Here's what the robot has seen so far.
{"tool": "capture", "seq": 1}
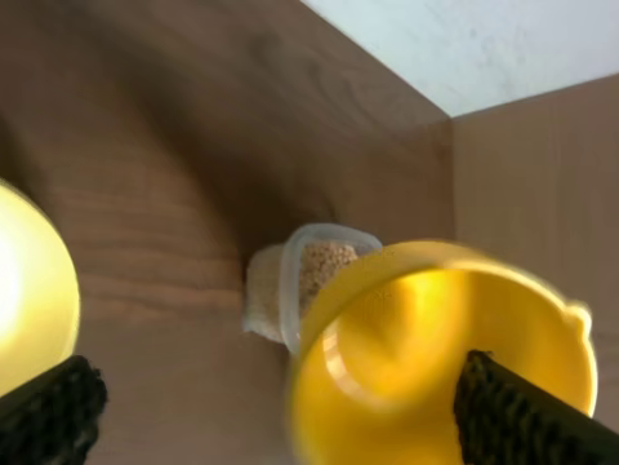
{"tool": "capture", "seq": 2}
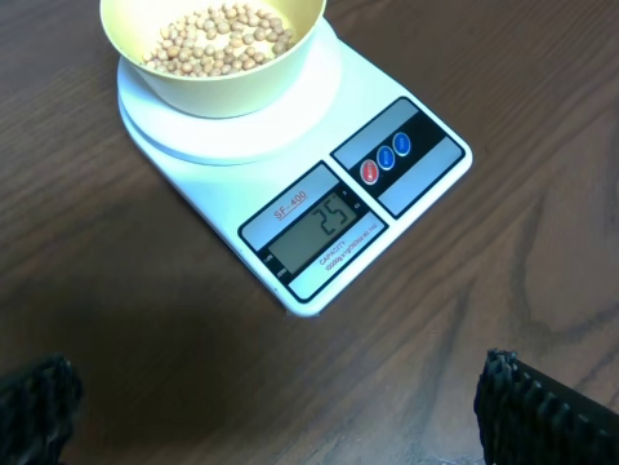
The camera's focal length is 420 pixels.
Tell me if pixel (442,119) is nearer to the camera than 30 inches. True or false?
True
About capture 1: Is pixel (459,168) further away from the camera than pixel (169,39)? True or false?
True
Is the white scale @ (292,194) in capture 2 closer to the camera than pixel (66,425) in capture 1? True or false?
False
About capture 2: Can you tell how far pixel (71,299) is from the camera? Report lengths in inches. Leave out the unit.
9.0
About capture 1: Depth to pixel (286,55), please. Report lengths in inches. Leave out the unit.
18.2
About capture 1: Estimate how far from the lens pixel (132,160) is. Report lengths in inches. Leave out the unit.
11.9
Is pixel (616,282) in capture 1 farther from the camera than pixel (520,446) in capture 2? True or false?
True
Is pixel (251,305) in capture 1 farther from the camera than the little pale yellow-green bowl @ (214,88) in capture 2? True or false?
True
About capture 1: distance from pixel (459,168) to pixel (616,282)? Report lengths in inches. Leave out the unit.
12.7
